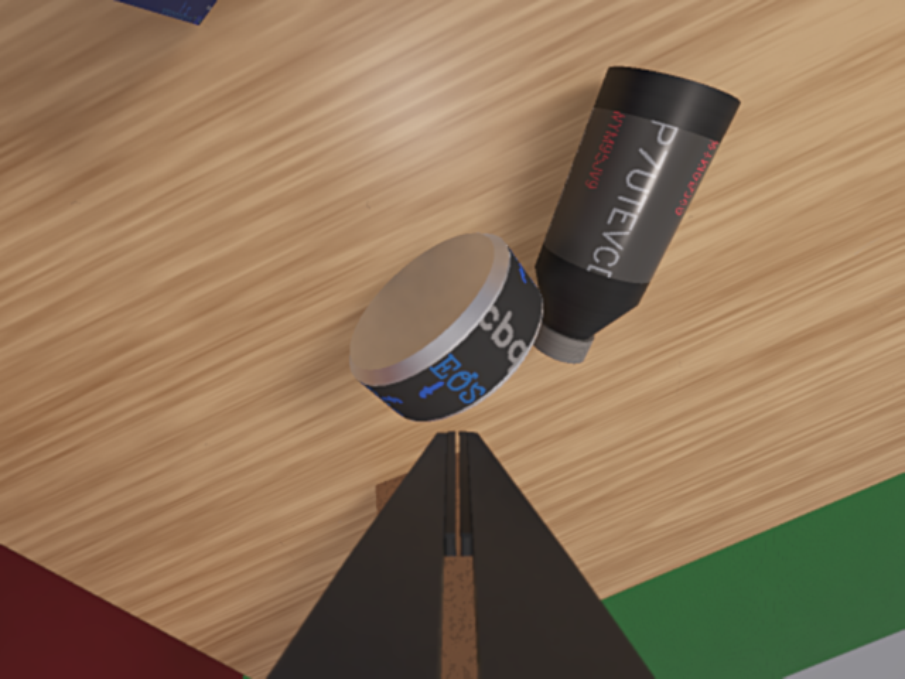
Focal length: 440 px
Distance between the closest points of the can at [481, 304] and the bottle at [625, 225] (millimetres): 8
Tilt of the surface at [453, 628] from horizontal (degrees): 90
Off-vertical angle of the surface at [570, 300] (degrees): 43
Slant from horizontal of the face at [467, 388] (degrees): 1
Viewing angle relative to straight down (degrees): 33
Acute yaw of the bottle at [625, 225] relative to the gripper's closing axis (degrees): 74
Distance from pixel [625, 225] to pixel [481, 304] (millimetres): 72
